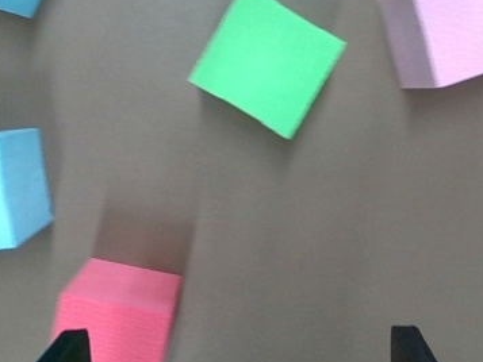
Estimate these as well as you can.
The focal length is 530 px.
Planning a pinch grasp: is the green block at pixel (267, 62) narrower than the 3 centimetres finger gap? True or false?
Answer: False.
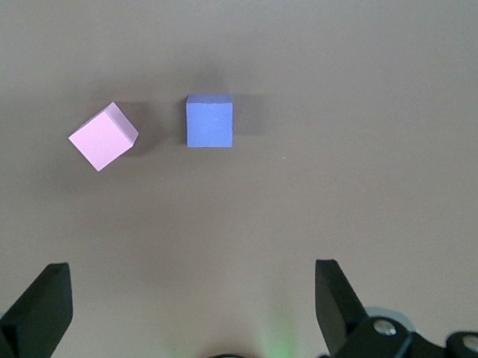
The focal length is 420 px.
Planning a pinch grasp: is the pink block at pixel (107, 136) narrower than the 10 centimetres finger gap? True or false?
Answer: True.
